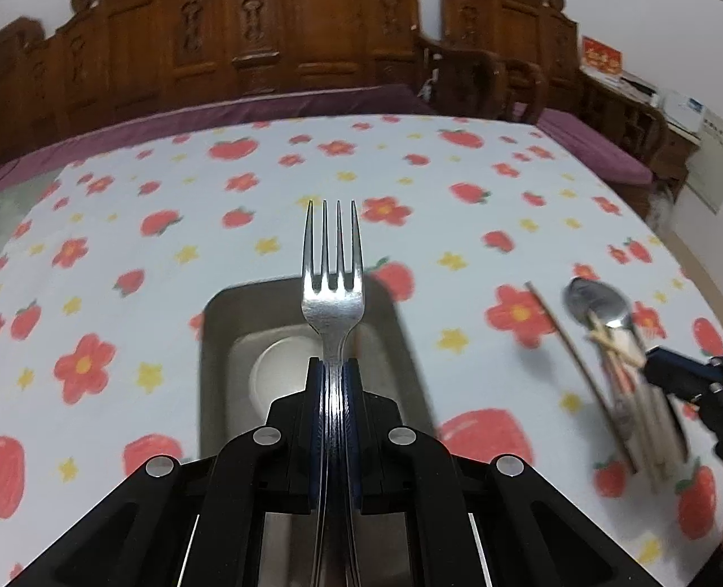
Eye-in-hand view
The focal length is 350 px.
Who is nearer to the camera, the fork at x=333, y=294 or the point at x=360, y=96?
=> fork at x=333, y=294
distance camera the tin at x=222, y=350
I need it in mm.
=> 226
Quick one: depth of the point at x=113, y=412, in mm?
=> 198
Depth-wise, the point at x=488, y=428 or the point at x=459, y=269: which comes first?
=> point at x=488, y=428
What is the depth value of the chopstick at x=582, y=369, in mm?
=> 250
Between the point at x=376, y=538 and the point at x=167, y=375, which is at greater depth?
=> point at x=167, y=375
